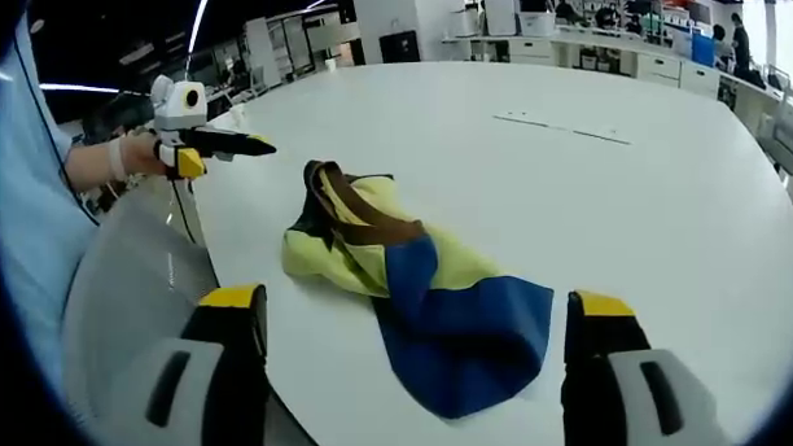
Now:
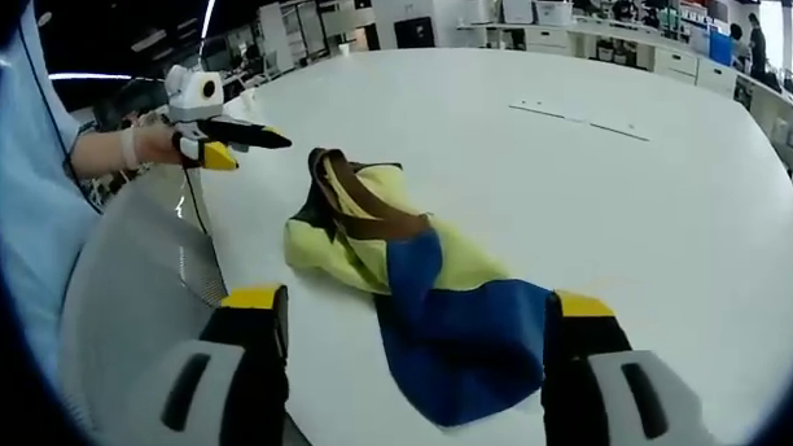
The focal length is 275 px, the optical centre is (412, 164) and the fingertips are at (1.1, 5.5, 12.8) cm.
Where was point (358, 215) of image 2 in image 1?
[353, 223]
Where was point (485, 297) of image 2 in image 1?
[478, 294]
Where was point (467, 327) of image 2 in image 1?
[464, 322]
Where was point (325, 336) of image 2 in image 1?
[326, 338]
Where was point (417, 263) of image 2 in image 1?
[414, 266]
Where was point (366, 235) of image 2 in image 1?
[363, 241]
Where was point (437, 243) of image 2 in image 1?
[432, 247]
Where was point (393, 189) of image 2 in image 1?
[386, 199]
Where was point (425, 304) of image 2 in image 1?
[423, 303]
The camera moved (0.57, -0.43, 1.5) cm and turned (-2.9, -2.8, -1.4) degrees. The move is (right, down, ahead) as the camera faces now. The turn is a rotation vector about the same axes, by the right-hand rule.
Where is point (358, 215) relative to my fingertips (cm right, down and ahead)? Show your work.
Same point in image 1: (353, 223)
Lens distortion: small
With the camera's turn undone = (353, 223) rotated by (2.9, 2.8, 1.4) degrees = (366, 207)
Shift in x = 366 - 358 = 8 px, too small to triangulate
Estimated depth ≈ 23.6 cm
Right of the camera ≈ -4.8 cm
Down from the camera ≈ 4.5 cm
From the fingertips = (right, down, depth) - fingertips = (-4.8, 4.5, 23.6) - (1.1, 5.5, 12.8) = (-5.9, -1.0, 10.8) cm
If I closed now, would that point be between the fingertips? no
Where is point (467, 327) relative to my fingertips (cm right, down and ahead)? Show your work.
Same point in image 1: (464, 322)
Lens distortion: too large to triangulate
Estimated depth ≈ 15.2 cm
Right of the camera ≈ 3.5 cm
Down from the camera ≈ 10.5 cm
From the fingertips = (right, down, depth) - fingertips = (3.5, 10.5, 15.2) - (1.1, 5.5, 12.8) = (2.4, 5.0, 2.4) cm
If I closed now, would that point be between the fingertips? no
